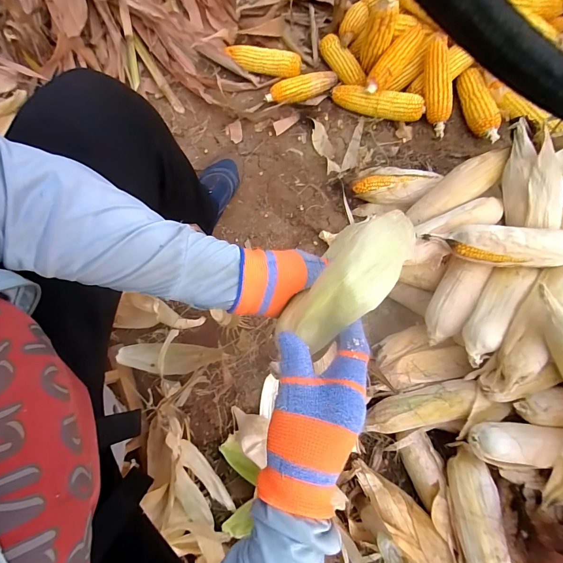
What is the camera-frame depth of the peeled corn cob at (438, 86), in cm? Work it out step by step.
Edge pixels: (438, 34), (438, 138)
Physical size across the line of sight ≈ 23.1 cm
Size in pixels = 138 - 34 = 104 px
Focal length ≈ 330 px
Depth = focal length · physical size / size in pixels = 330 · 23.1 / 104 = 73.3 cm
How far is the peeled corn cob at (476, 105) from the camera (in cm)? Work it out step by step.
Edge pixels: (461, 73), (495, 142)
Physical size across the line of sight ≈ 17.1 cm
Size in pixels = √((495 - 461)² + (142 - 73)²) = 77 px
Depth = focal length · physical size / size in pixels = 330 · 17.1 / 77 = 73.3 cm
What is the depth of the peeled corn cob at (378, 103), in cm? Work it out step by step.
Edge pixels: (331, 97), (424, 110)
Physical size across the line of sight ≈ 22.0 cm
Size in pixels = √((424 - 331)² + (110 - 97)²) = 94 px
Depth = focal length · physical size / size in pixels = 330 · 22.0 / 94 = 77.2 cm
